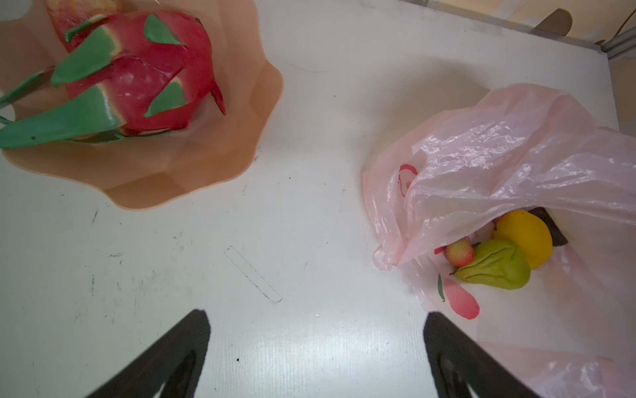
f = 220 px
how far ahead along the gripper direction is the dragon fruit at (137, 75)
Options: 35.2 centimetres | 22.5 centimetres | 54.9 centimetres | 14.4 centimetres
14.4 centimetres
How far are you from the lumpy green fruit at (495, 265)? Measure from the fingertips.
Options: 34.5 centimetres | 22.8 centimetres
34.5 centimetres
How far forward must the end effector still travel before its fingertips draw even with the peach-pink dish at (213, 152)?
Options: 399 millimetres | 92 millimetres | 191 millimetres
191 millimetres
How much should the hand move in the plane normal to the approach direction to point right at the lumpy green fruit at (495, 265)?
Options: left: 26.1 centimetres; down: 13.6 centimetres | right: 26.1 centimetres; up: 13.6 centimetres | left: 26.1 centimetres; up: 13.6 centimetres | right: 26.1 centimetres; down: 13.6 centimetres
right: 26.1 centimetres; down: 13.6 centimetres
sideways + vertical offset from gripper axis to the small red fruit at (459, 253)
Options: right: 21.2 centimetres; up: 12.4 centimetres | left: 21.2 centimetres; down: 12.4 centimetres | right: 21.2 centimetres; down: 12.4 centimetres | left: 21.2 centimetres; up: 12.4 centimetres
right: 21.2 centimetres; down: 12.4 centimetres
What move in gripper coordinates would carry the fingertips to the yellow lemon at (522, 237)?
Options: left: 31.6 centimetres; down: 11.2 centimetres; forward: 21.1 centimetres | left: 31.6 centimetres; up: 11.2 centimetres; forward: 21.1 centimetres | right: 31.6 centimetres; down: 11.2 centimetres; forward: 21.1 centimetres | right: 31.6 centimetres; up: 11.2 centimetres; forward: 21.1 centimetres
right: 31.6 centimetres; down: 11.2 centimetres; forward: 21.1 centimetres
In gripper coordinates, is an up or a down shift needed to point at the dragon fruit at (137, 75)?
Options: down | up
up
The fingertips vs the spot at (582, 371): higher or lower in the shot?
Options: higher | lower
higher
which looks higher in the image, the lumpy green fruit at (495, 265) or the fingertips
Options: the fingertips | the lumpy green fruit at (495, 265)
the lumpy green fruit at (495, 265)
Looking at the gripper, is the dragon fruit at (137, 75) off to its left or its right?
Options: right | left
left
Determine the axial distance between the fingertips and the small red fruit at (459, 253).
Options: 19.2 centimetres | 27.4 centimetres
19.2 centimetres
